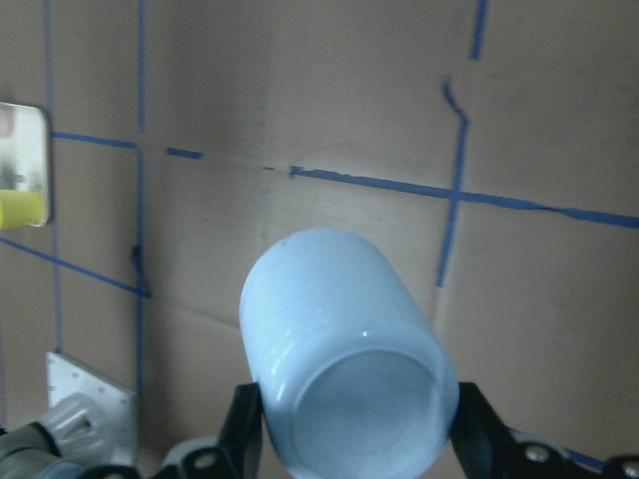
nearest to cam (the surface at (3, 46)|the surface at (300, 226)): surface at (300, 226)
